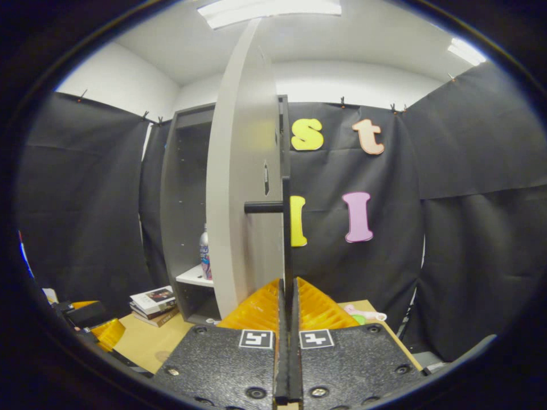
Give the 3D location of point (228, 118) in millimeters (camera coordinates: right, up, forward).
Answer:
(-36, 77, 125)

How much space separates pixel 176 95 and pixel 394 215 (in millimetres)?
2356

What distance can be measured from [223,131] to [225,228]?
3.22 inches

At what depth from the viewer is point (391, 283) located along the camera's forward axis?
80.4 cm

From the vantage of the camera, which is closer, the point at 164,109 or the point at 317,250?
the point at 317,250

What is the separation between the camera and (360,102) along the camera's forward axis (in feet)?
3.197

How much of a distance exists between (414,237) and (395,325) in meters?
0.720

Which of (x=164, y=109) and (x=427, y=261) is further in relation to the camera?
(x=164, y=109)

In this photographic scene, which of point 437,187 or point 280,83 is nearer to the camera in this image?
point 437,187

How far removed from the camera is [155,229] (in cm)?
95.3

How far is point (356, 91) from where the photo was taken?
0.987m

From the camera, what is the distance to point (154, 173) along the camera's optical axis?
0.991 m

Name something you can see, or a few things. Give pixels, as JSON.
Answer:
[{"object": "door handle", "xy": [286, 228]}]

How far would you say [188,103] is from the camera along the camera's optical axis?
4.616ft

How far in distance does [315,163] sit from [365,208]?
15.48 inches

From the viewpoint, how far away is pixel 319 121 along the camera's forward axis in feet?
3.313

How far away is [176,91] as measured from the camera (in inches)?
57.37

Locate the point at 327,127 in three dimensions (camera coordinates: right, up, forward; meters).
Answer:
(0.324, 0.548, 1.000)
